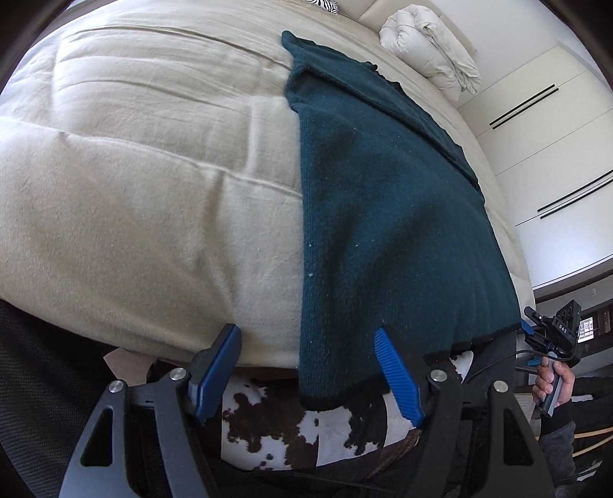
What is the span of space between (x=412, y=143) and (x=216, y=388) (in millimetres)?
356

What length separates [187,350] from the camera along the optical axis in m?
0.092

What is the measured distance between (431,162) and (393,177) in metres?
0.157

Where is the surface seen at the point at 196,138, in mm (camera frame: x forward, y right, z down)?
(120, -69, -78)

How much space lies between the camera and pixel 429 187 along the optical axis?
0.800ft

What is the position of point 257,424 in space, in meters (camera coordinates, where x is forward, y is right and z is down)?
(0.147, -0.038, 0.124)

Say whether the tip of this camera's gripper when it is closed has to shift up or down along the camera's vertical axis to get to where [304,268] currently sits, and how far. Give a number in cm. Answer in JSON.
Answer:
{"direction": "up", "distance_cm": 3.2}

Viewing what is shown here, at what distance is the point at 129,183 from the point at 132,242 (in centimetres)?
3.4

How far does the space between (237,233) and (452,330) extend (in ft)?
0.680

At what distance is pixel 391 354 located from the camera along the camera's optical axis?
3.48 inches

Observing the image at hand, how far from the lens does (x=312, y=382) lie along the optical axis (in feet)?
0.363

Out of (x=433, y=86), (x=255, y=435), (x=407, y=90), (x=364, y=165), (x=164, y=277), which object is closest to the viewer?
(x=164, y=277)

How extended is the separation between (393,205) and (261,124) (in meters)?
0.126

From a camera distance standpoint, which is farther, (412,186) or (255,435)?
(412,186)

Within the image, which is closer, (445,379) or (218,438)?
(445,379)

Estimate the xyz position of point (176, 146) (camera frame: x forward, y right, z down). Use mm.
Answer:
(112, -78, -70)

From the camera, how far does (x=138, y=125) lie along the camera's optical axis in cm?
10.0

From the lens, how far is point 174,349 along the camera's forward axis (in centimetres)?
8.9

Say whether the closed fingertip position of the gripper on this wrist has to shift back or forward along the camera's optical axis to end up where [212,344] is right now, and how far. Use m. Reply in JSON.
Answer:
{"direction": "back", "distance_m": 0.042}

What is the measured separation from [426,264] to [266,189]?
147mm

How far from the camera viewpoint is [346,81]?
24.8 cm

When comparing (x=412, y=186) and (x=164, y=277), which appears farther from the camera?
(x=412, y=186)

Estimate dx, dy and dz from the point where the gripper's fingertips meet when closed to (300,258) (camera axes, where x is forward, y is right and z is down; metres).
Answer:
(0.002, -0.003, -0.038)

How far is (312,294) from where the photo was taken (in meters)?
0.120

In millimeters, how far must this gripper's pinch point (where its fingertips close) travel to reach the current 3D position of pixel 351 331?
27

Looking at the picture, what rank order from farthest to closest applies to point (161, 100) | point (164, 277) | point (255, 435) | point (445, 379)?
1. point (255, 435)
2. point (161, 100)
3. point (164, 277)
4. point (445, 379)

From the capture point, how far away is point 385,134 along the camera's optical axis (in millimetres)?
242
